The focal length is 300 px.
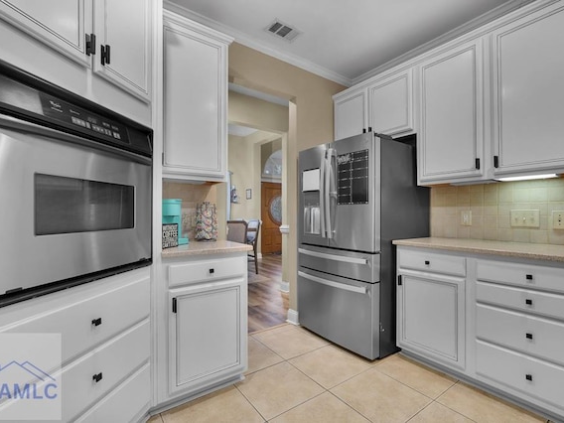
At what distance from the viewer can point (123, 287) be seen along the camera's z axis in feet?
4.69

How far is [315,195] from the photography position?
2.75 metres

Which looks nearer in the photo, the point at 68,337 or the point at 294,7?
the point at 68,337

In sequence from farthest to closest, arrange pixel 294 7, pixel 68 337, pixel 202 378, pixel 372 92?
pixel 372 92 > pixel 294 7 > pixel 202 378 > pixel 68 337

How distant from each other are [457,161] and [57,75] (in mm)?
2442

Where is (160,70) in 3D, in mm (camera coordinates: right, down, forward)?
(-687, -802, 1715)

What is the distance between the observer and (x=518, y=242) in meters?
2.17

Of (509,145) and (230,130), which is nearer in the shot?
(509,145)

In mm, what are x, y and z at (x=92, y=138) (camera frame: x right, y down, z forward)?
(-764, -296, 1232)

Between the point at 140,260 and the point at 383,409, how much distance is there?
1.61m

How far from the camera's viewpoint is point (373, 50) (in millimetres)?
2887

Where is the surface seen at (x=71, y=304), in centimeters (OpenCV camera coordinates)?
(-79, 35, 115)

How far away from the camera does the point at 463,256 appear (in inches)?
77.8

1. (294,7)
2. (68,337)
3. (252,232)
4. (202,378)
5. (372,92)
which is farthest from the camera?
(252,232)

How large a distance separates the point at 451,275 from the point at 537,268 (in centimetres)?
49

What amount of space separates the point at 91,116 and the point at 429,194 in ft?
8.60

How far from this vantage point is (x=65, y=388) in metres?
1.11

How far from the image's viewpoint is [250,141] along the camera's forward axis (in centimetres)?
710

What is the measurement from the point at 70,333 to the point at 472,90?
2.75 meters

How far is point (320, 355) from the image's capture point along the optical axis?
95.2 inches

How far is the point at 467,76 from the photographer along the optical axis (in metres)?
2.18

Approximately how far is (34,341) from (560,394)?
2390 millimetres

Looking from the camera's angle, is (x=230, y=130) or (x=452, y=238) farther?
(x=230, y=130)
